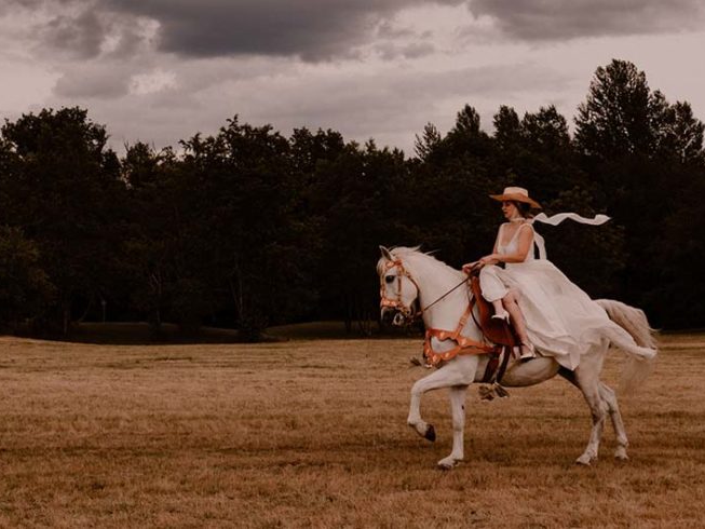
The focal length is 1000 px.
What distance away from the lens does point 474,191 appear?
79.0 meters

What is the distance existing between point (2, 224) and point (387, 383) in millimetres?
56304

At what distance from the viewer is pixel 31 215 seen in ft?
247

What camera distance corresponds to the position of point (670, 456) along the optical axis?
46.2 feet

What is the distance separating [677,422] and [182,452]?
908 centimetres

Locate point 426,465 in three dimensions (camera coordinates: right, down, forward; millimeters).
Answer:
(983, 2656, 13185)

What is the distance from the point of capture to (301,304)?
72710 millimetres

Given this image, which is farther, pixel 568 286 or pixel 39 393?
pixel 39 393

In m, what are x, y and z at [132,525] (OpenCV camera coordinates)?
(-2.14, 2.53, 9.68)

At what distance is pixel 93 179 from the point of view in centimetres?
7825

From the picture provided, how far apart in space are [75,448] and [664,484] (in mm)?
8316

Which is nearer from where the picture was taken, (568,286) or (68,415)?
(568,286)

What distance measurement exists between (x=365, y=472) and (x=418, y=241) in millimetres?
63909

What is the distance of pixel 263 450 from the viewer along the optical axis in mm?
14540

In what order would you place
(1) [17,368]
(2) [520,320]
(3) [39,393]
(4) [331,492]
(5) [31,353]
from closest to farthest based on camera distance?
(4) [331,492], (2) [520,320], (3) [39,393], (1) [17,368], (5) [31,353]

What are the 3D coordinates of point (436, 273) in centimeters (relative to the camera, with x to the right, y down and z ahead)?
(115, 13, 1369)

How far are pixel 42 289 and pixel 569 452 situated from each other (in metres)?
58.1

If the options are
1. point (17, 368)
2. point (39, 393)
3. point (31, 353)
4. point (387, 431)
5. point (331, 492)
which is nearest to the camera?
point (331, 492)

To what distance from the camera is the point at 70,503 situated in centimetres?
1069

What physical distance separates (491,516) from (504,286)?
4.22m

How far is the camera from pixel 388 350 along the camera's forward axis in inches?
1909

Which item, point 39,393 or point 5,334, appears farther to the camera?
point 5,334

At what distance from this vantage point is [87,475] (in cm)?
1234
